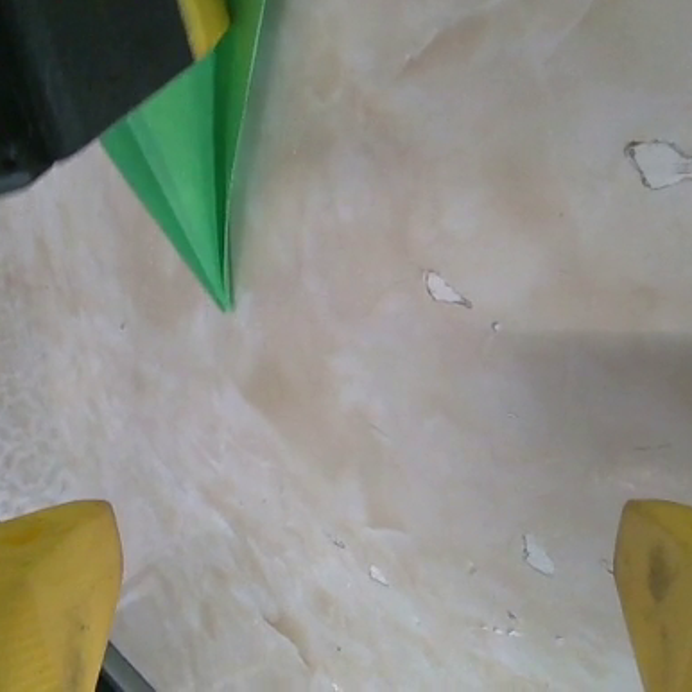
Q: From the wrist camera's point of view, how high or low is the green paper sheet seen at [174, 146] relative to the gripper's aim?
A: Target offset 0.022 m up.
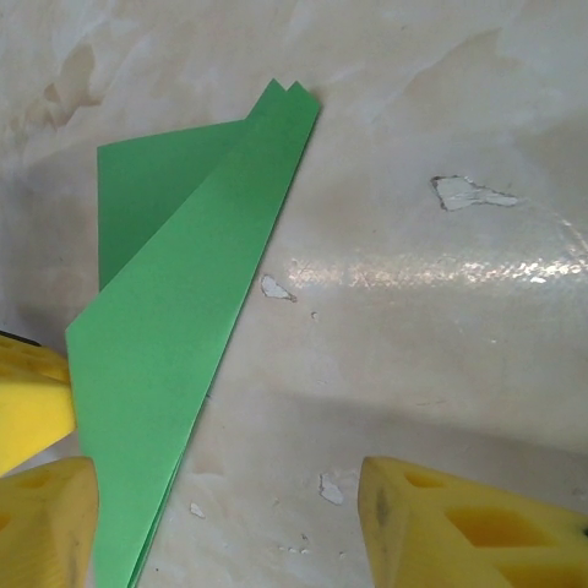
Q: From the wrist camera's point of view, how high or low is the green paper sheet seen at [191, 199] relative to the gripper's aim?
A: Target offset 0.038 m up.
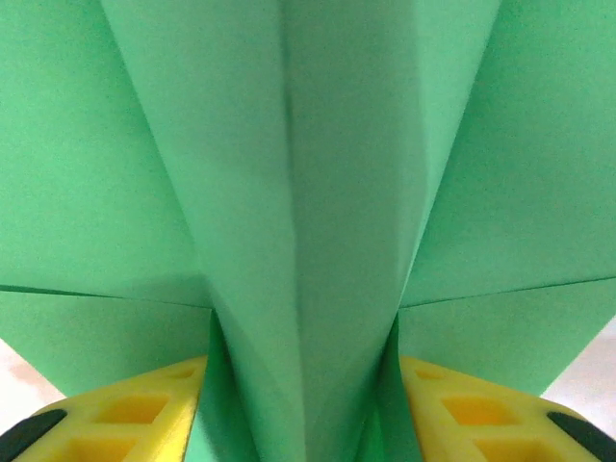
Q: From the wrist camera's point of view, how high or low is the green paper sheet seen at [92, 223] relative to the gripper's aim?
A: Target offset 0.043 m up.
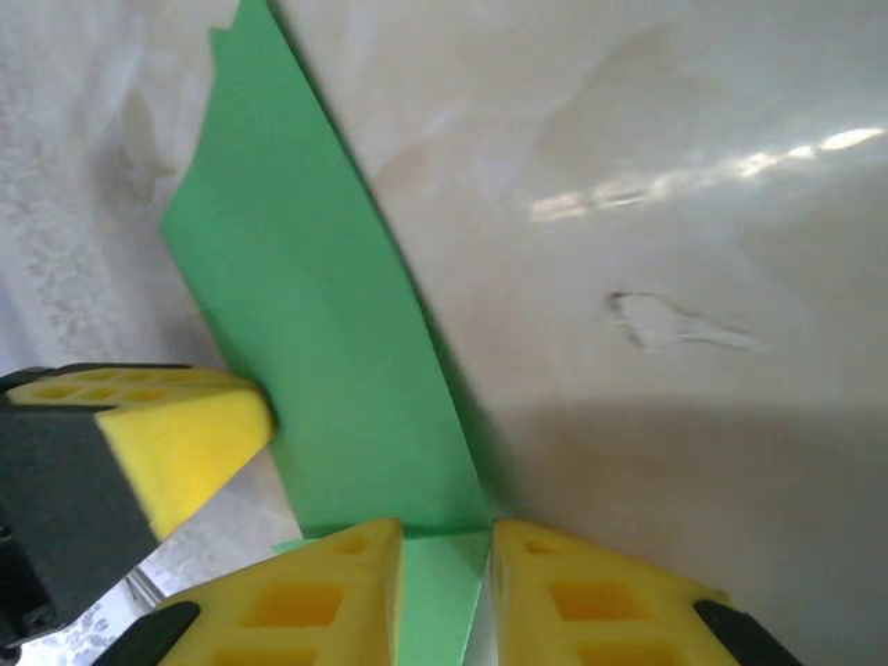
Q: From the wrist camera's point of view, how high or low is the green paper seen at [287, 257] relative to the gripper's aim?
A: Target offset 0.037 m up.
